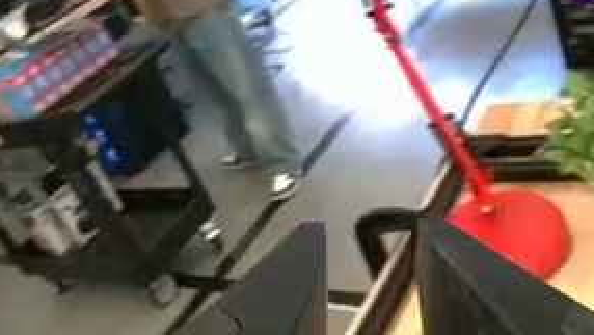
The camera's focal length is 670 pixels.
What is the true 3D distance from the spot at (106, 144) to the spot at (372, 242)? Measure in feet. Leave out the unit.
10
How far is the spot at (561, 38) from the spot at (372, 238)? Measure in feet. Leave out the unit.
7
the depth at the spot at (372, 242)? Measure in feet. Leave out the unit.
3
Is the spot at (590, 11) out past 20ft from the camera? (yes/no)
No
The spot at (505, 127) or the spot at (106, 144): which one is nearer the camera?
spot at (505, 127)
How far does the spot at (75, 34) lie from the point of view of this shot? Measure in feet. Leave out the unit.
7
